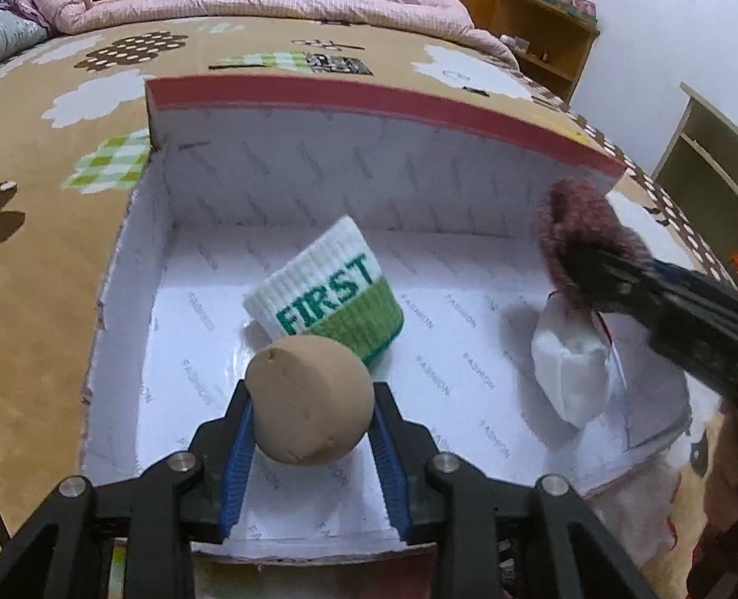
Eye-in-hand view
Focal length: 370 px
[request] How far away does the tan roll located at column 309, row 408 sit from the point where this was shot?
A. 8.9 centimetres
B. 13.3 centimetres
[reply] A.
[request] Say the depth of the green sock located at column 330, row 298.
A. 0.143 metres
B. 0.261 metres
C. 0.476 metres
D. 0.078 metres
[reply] A.
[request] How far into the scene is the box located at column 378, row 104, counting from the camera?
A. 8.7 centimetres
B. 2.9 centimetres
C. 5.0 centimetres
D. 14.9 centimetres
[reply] D.
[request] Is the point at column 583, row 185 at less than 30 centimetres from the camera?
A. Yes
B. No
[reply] A.
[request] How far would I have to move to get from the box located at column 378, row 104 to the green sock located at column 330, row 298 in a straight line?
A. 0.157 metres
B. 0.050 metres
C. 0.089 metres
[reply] C.
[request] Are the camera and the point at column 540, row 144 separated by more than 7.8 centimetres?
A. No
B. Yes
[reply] B.
